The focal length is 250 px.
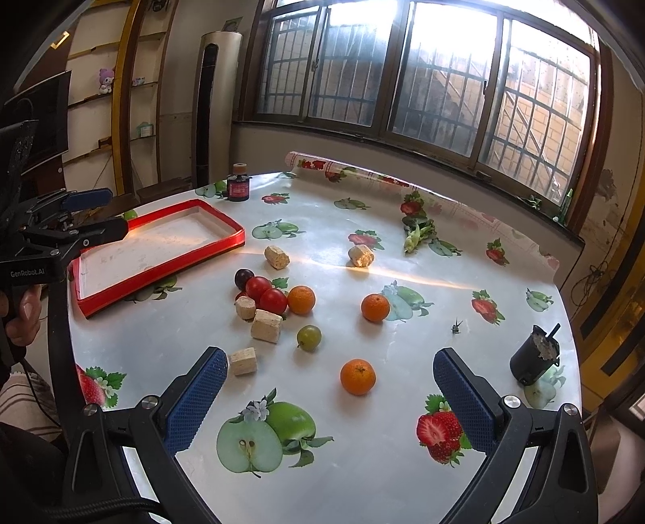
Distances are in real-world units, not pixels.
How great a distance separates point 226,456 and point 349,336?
0.192m

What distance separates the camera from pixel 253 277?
30.8 cm

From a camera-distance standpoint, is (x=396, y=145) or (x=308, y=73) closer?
(x=396, y=145)

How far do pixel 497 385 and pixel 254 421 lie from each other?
0.963 feet

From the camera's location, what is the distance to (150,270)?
275mm

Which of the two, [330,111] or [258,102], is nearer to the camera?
[330,111]

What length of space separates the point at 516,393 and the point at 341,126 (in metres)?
1.784

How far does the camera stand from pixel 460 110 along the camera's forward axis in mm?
1101

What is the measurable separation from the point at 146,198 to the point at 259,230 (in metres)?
1.436

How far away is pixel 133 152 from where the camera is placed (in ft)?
4.627

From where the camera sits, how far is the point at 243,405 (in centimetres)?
20.0

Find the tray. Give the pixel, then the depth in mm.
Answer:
(238, 236), 386 mm

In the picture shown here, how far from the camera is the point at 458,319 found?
0.341 m

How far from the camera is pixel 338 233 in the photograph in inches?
19.52

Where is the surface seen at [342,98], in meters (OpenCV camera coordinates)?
(0.101, -1.339, 1.508)

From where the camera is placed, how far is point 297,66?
1.548 meters

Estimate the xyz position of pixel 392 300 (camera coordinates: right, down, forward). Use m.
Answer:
(0.093, 0.033, 0.356)

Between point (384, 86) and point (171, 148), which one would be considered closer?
point (384, 86)
